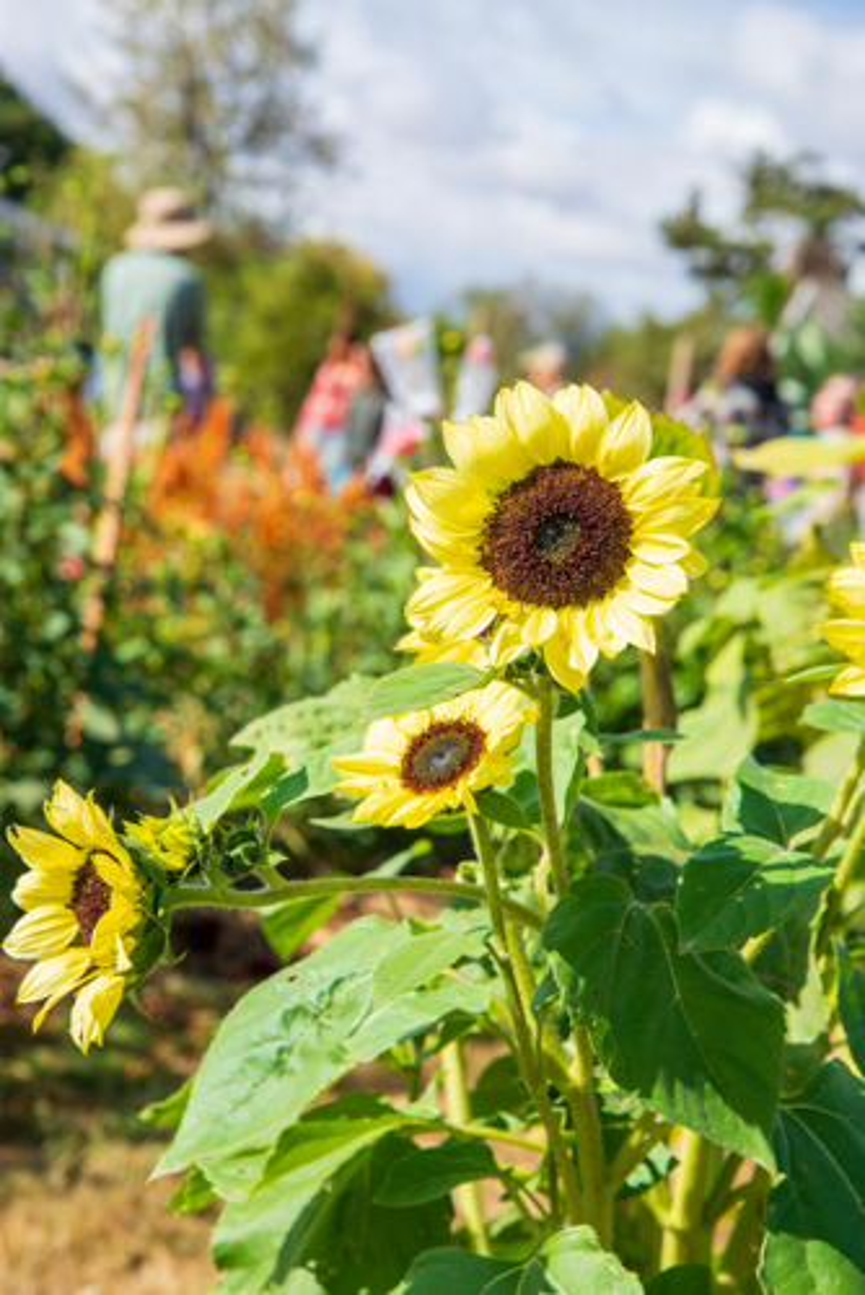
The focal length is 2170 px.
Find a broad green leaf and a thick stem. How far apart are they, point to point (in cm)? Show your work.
Broad green leaf: at (672, 1016), depth: about 99.4 cm
Thick stem: at (521, 1021), depth: about 106.5 cm
Gap across the image: about 6.8 cm
Depth gap = 106.5 - 99.4 = 7.1 cm
Straight-line distance = sqrt(gap across the image^2 + depth gap^2) = sqrt(6.8^2 + 7.1^2) = 9.8 cm
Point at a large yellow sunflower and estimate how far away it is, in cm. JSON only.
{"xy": [555, 532], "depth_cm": 99.6}
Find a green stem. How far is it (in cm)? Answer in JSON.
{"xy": [584, 1042], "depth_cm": 107.2}
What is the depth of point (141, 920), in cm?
97.4
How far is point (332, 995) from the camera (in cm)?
109.0
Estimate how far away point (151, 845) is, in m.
0.987
